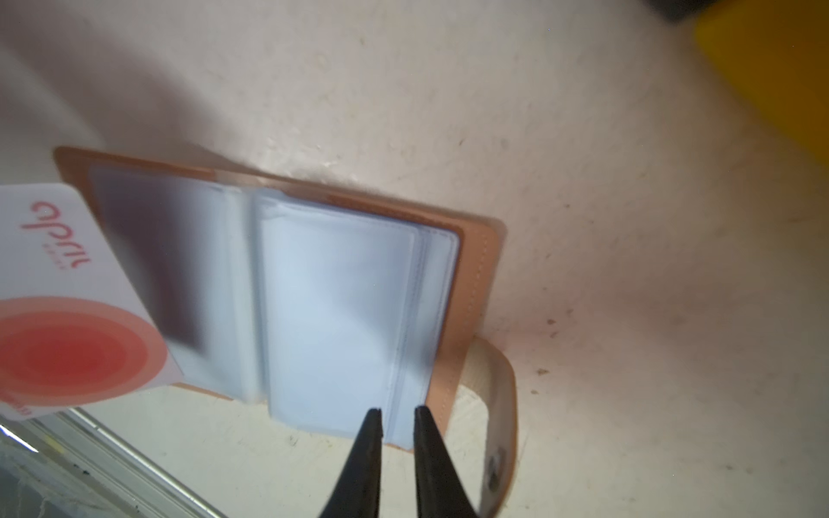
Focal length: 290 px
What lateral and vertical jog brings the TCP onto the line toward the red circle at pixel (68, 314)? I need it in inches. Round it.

Left 4 inches / up 1 inch

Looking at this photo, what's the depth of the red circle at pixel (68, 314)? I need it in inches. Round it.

4 inches

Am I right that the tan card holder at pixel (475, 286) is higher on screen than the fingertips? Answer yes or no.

Yes

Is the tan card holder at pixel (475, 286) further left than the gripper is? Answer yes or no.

No

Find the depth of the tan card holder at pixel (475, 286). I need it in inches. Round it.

4 inches

